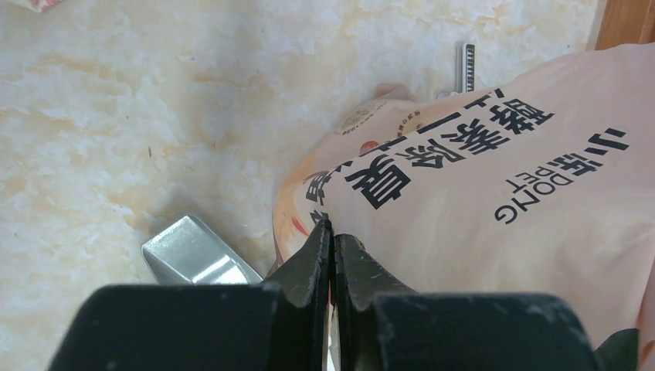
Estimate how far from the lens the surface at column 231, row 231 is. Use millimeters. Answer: about 328 mm
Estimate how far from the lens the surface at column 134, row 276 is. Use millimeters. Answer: about 311 mm
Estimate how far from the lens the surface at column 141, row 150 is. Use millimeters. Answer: about 297 mm
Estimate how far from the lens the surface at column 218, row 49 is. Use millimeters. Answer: about 301 mm
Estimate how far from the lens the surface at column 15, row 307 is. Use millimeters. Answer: about 290 mm
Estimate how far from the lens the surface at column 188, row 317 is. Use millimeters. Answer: about 32 mm
